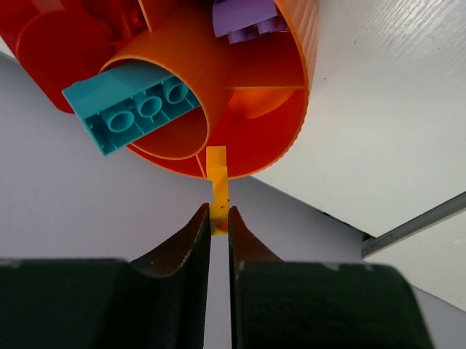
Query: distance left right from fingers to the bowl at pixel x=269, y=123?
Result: 3.3 centimetres to the right
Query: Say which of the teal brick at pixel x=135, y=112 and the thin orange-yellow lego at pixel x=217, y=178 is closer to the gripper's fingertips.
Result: the thin orange-yellow lego
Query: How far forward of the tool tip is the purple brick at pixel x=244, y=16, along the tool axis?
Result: around 5.4 centimetres
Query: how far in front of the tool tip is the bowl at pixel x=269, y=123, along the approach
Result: around 8.7 centimetres
